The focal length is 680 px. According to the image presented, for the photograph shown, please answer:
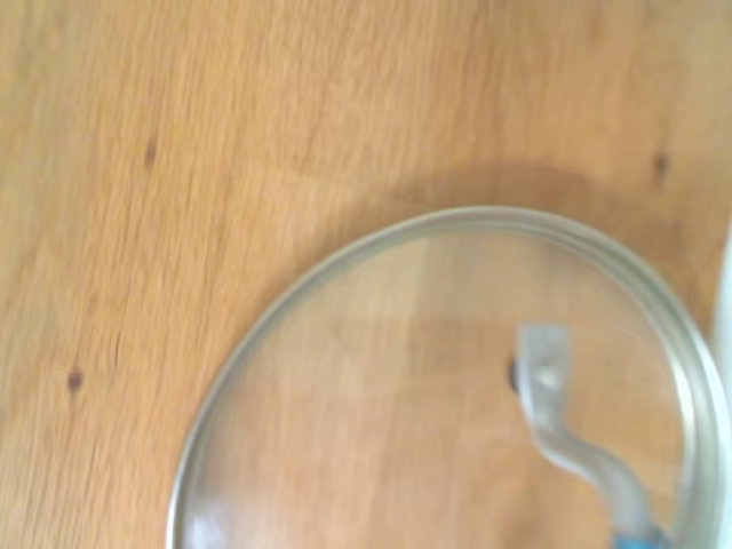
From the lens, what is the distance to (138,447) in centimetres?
18.2

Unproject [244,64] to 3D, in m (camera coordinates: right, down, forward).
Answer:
(-0.035, -0.058, 0.185)

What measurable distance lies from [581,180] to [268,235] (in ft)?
0.319

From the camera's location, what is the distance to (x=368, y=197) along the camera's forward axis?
0.196m

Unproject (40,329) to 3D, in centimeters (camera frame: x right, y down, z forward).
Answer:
(-8.4, 1.3, 17.4)

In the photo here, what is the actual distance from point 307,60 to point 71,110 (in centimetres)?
6.2

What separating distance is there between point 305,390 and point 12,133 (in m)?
0.100

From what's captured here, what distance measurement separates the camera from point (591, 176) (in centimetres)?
21.3

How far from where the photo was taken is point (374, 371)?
198mm

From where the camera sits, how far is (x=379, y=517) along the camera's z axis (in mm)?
200

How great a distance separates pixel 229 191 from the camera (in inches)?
7.31

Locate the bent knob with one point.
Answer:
(549, 390)

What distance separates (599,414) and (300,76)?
0.136 metres

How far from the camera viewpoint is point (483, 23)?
0.198 meters

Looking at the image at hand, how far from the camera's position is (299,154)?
190 millimetres
